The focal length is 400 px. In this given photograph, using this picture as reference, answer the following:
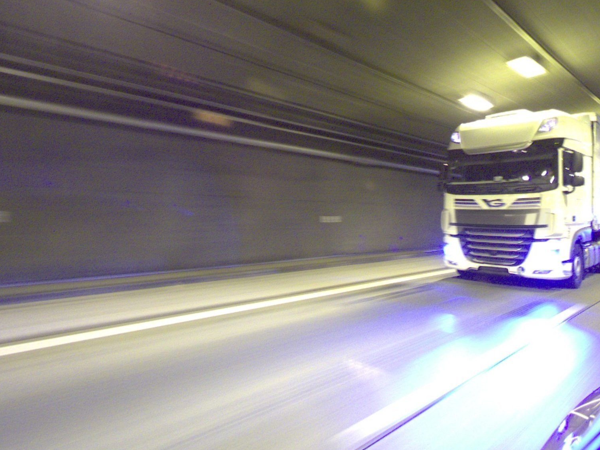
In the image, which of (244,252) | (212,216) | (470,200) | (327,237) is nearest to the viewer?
(470,200)

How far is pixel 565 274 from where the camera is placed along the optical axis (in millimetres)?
8611

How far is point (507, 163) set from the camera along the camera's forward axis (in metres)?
11.1

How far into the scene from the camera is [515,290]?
28.2 ft

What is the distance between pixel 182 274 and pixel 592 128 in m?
10.3

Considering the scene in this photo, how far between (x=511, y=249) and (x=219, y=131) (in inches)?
294

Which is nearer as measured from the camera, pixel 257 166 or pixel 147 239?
pixel 147 239

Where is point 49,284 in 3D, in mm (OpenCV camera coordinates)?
(-4959, 1142, 7460)

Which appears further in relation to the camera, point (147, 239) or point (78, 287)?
point (147, 239)

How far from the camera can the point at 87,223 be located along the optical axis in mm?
8224

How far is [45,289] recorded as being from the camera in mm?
6964

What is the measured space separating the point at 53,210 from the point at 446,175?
9.24 metres

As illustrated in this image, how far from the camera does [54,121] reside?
7.74 m

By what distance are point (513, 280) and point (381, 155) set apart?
304 inches

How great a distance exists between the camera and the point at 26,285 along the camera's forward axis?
24.0 feet

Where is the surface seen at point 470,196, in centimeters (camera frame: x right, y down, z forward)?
(400, -66, 975)

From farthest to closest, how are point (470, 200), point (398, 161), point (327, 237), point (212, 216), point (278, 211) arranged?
point (398, 161) → point (327, 237) → point (278, 211) → point (212, 216) → point (470, 200)

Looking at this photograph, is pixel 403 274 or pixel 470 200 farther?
pixel 403 274

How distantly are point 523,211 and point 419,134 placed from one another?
832 centimetres

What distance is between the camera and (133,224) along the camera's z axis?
352 inches

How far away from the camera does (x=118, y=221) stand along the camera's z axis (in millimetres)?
8691

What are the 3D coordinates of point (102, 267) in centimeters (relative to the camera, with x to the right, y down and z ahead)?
(-437, 91, 844)

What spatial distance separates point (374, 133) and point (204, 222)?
8508 millimetres
